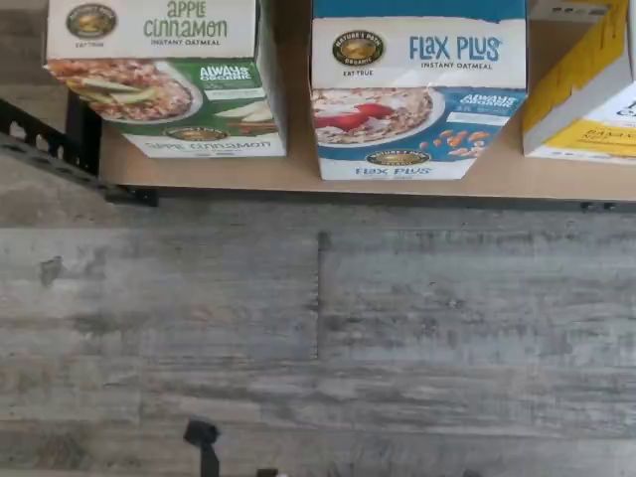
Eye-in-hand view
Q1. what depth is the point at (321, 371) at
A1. 23.8 in

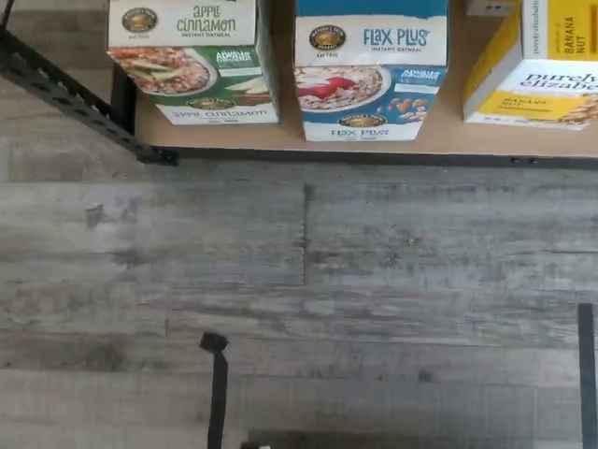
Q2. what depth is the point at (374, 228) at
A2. 28.4 in

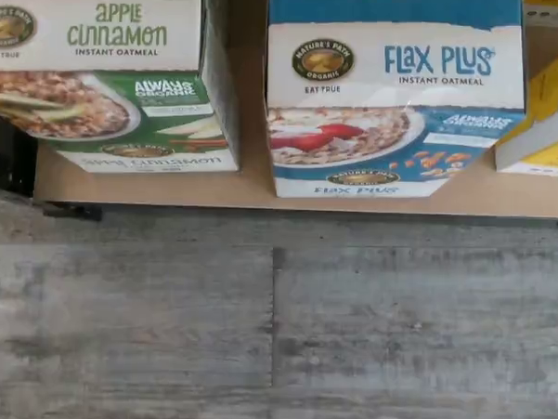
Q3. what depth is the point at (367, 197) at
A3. 18.0 in

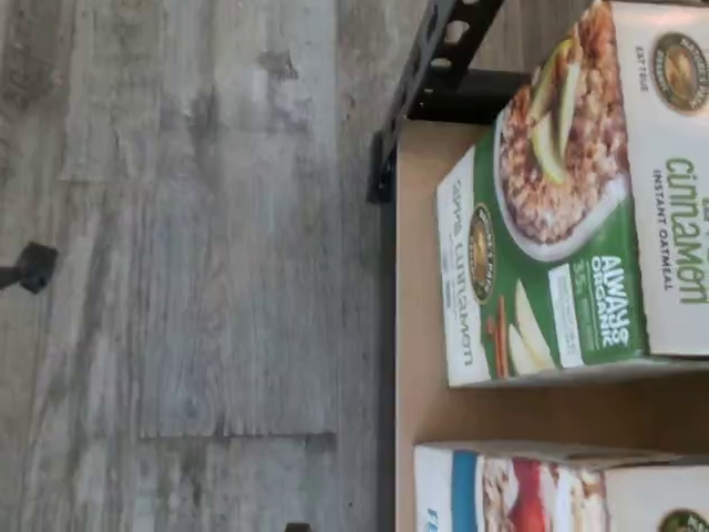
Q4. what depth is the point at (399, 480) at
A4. 15.2 in

